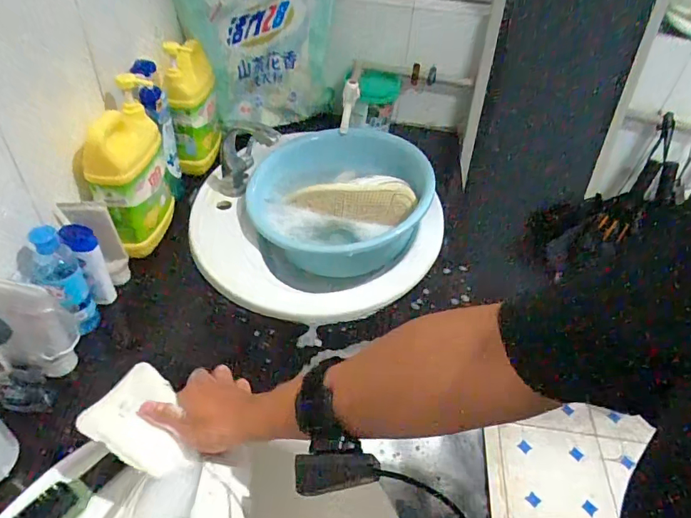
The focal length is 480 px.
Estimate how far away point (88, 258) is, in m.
0.637
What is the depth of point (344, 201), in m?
0.843
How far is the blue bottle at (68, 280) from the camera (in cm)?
60.4
